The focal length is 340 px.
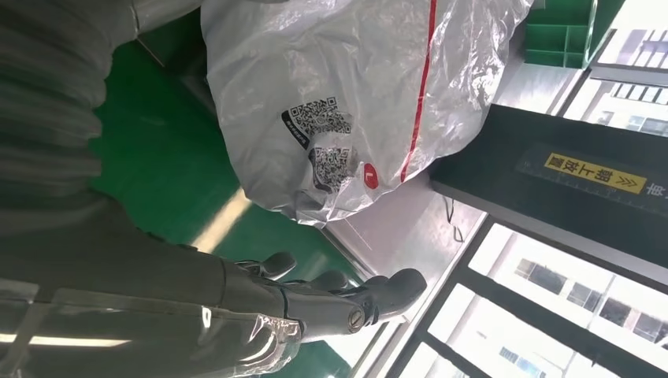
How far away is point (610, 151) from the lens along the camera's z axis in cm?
31.5

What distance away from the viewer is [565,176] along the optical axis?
1.051ft

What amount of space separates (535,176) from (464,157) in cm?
7.0

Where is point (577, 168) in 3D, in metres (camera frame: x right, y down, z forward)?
(0.232, -0.023, 0.319)

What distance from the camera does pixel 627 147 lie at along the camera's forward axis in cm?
31.1

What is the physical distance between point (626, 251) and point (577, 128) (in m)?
0.128

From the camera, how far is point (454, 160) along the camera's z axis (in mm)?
370

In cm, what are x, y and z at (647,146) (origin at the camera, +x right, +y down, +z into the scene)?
(28.6, -4.2, 30.5)

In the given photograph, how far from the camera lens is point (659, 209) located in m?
0.278

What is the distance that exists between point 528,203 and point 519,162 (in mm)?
45

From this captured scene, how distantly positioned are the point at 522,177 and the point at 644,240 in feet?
0.345

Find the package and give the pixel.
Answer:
(354,87)

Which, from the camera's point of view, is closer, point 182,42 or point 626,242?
point 182,42

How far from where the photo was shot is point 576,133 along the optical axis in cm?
33.4

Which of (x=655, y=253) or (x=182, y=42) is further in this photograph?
(x=655, y=253)

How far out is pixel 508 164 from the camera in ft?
1.136

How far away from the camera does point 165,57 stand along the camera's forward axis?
0.184 metres

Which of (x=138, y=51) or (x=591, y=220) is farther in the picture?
(x=591, y=220)
